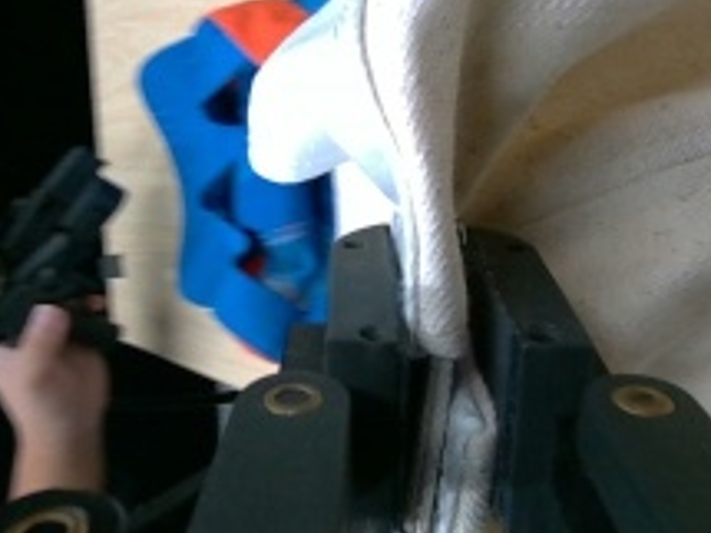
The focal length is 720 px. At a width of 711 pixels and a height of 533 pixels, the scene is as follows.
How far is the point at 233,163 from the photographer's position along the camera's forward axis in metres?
0.420

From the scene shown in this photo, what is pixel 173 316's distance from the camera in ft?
1.821

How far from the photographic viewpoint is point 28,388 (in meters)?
0.495

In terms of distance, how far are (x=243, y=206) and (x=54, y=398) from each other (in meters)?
0.233

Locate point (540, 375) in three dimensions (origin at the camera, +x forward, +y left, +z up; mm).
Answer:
(75, -19, -11)

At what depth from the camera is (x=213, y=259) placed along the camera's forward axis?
0.457 meters

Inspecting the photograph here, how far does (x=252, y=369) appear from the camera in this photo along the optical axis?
46.6cm

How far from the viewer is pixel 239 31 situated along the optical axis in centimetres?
34.4

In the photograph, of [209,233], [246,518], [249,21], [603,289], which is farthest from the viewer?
[209,233]

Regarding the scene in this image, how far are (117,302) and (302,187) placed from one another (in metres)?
0.347

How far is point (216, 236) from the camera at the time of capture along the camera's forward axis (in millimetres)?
445

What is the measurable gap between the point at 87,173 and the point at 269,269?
0.180m

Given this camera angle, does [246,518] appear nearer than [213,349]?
Yes

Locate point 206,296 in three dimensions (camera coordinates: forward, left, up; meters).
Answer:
(0.464, 0.095, -0.019)

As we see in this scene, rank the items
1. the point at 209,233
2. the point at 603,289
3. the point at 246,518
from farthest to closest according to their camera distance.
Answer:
the point at 209,233
the point at 603,289
the point at 246,518

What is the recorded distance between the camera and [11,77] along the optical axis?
1217 mm

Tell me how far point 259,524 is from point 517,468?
0.033 metres

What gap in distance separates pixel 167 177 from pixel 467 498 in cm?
48.8

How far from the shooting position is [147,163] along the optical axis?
56.1 centimetres

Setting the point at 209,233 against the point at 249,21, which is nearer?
the point at 249,21

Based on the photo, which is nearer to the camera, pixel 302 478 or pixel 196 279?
pixel 302 478

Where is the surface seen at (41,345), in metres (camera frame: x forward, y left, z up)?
(0.484, 0.210, -0.053)

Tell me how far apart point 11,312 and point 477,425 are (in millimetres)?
449
